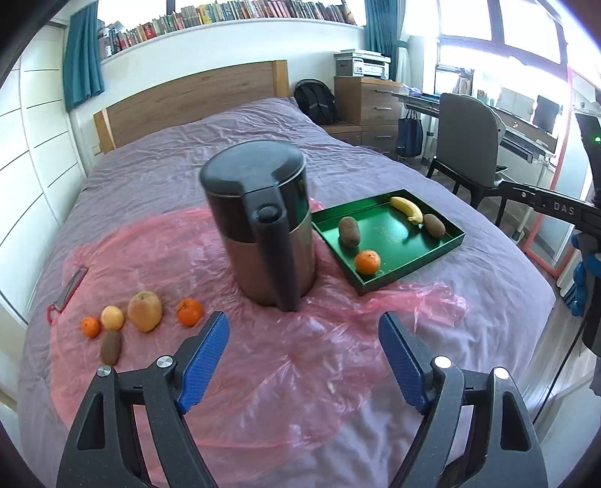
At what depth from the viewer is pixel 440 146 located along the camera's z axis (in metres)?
1.066

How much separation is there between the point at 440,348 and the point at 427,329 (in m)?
0.038

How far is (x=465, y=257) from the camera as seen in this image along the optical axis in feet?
1.290

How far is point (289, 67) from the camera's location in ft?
4.856

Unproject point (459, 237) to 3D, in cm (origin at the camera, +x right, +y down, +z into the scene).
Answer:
(33.9, -1.7, 41.1)

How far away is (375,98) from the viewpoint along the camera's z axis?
1.527 m

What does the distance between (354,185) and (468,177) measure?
2.721 feet

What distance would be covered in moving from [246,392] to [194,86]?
1.825 meters

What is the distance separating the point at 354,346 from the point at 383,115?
1.936m

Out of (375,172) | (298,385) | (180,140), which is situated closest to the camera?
(298,385)

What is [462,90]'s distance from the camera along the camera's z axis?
1.132 meters

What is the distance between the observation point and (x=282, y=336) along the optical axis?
31.2 cm

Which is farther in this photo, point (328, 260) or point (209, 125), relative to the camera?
point (209, 125)

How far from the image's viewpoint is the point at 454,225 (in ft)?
1.460

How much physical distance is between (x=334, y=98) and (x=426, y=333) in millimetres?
2080

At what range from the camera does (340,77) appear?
5.212ft

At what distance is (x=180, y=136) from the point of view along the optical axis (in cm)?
116.3

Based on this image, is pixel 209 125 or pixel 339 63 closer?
pixel 209 125

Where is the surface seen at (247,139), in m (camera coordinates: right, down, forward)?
(-0.272, -0.539, 1.078)

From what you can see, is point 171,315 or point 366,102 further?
point 366,102

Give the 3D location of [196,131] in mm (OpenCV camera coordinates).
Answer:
(-624, -685, 1179)

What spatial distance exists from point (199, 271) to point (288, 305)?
0.735 feet

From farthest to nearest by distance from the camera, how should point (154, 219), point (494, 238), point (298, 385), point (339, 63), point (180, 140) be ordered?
1. point (339, 63)
2. point (180, 140)
3. point (154, 219)
4. point (494, 238)
5. point (298, 385)
